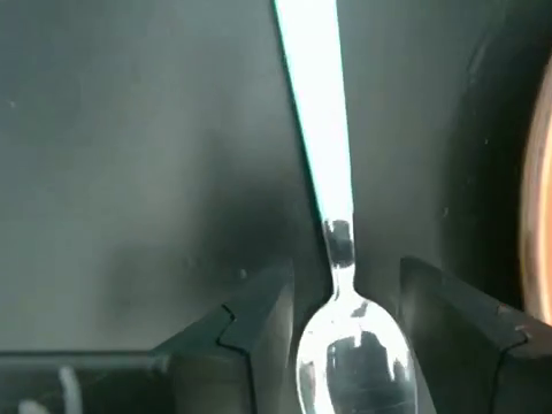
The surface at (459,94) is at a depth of 11.1 cm.
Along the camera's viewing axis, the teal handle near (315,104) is 10.6 cm out.
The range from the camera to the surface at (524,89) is 11.2 cm.
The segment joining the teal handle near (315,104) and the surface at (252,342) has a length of 7.0 cm.
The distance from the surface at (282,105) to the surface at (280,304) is 5.8 cm.
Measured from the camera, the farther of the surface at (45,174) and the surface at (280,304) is the surface at (45,174).
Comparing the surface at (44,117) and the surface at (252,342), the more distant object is the surface at (44,117).
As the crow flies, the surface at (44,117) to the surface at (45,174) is 1.5 cm.
